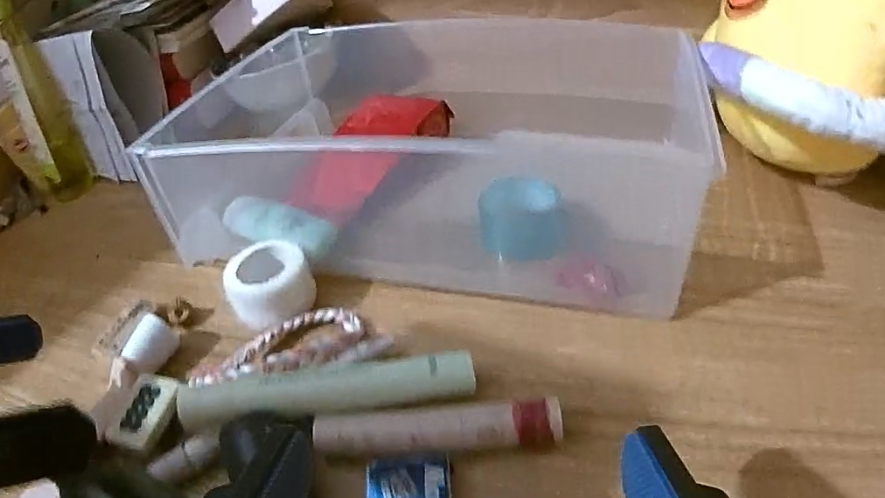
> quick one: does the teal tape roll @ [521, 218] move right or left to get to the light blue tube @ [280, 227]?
left
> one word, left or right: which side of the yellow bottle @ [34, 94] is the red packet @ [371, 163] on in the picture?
right
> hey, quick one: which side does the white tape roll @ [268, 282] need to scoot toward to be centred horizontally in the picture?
right
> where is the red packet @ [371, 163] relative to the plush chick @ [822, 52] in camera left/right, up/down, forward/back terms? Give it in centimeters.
left 20.4 / down 6.7 / back 0.1
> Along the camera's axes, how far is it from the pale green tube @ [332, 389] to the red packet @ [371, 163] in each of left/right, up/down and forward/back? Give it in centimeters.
right 1.1 / up 8.1 / forward 1.4
